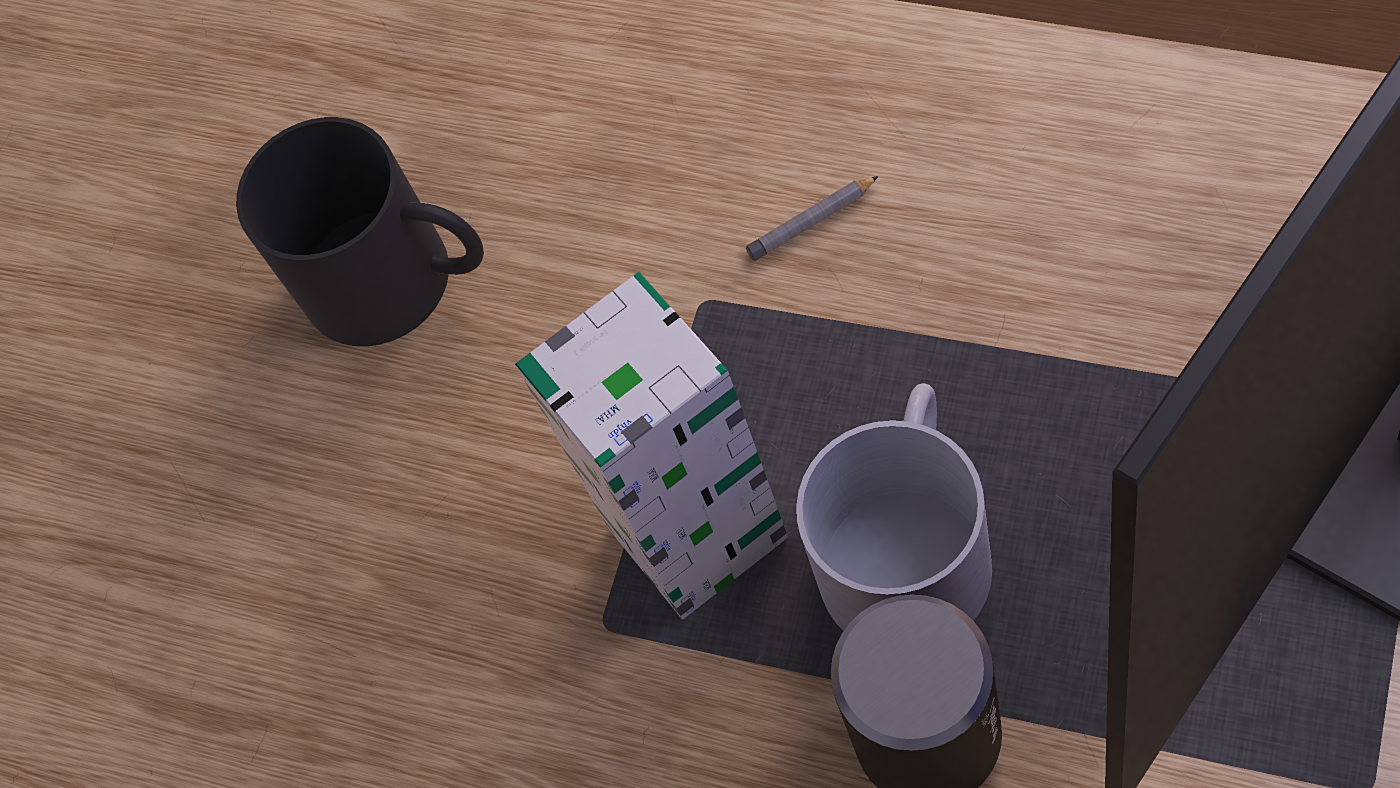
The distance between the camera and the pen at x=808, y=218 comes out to 114.5 cm.
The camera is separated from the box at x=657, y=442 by 90.1 cm.
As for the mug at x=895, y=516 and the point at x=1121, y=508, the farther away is the mug at x=895, y=516.
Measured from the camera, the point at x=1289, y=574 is 101.7 cm away.
